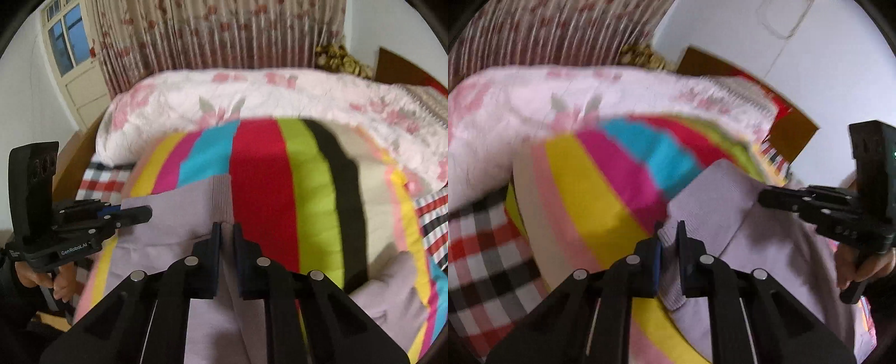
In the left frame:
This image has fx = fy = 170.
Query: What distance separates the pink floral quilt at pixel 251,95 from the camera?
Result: 42.6 centimetres.
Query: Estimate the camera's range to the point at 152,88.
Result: 48.4 centimetres.
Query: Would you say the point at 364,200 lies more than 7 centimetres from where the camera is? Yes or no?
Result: Yes.
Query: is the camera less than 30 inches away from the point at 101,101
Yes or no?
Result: No.
